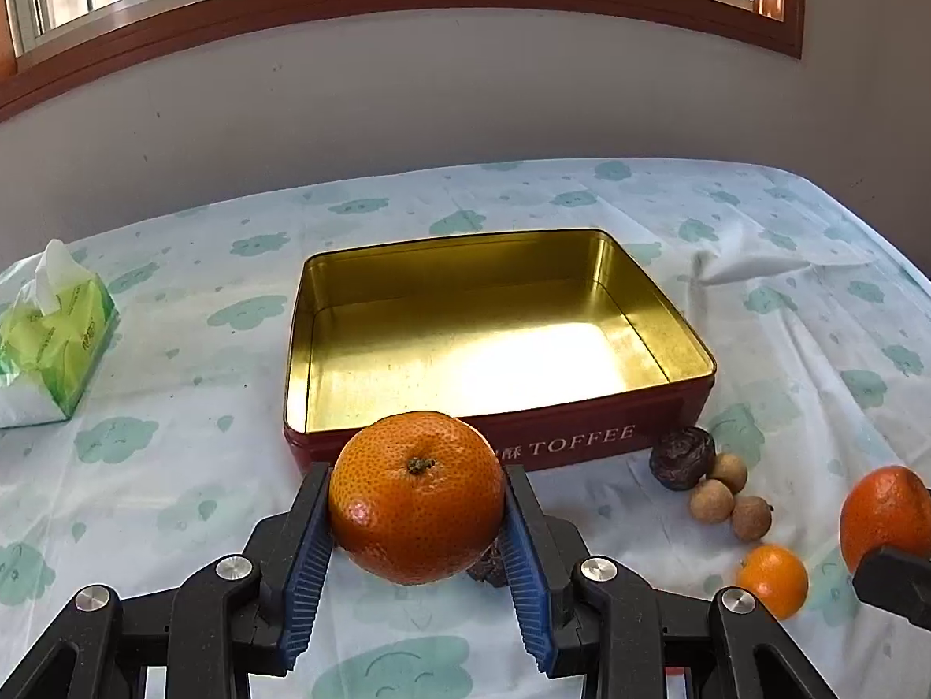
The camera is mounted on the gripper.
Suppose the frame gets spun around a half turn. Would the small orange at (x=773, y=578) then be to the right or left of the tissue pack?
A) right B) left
B) left
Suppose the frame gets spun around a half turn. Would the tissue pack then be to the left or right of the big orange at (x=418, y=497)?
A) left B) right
B) right
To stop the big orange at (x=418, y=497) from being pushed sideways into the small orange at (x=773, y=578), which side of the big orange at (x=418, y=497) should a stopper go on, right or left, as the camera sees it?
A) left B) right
B) right
